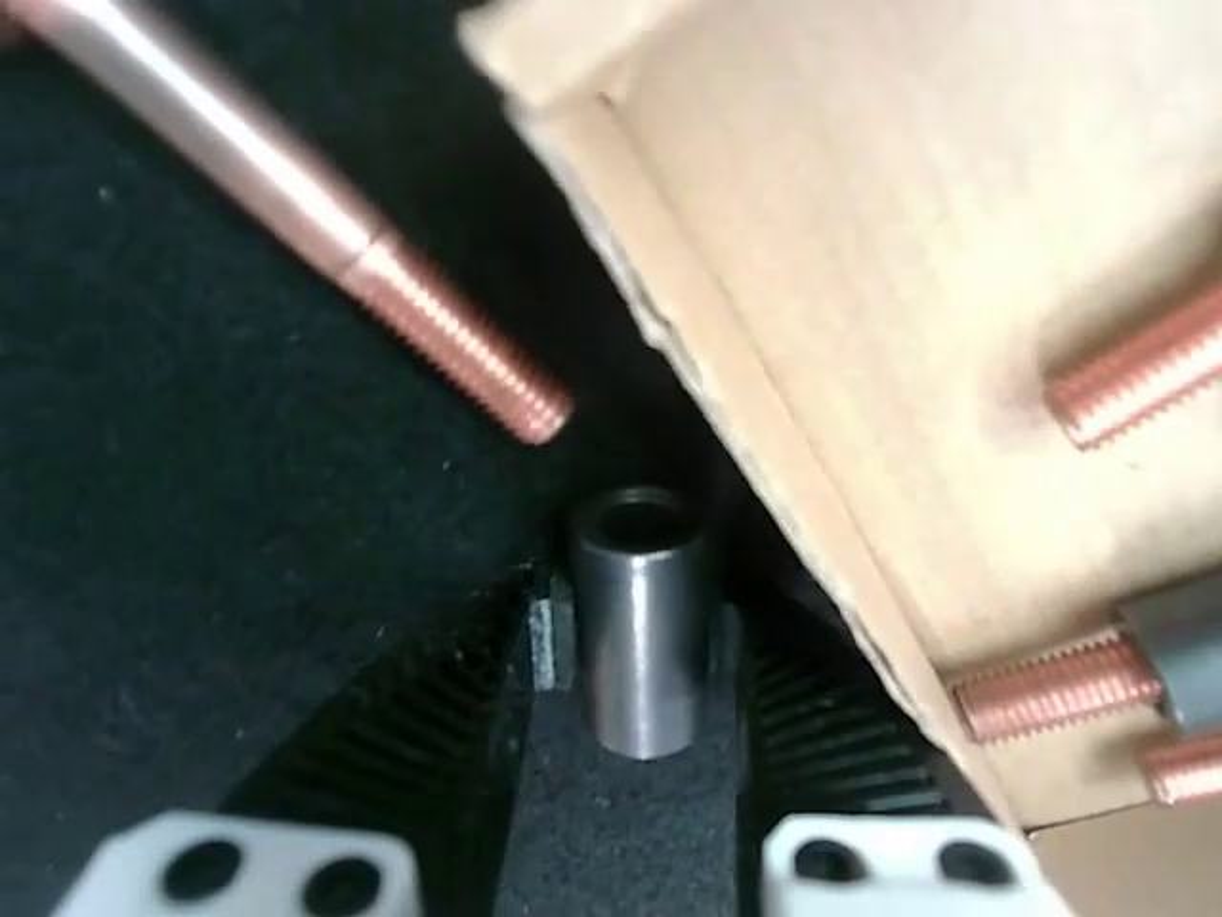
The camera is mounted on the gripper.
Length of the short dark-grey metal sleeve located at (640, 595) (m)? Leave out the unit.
0.039
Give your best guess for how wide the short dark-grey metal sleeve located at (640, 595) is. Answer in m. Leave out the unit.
0.018
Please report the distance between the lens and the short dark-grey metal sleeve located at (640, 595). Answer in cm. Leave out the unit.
11.1
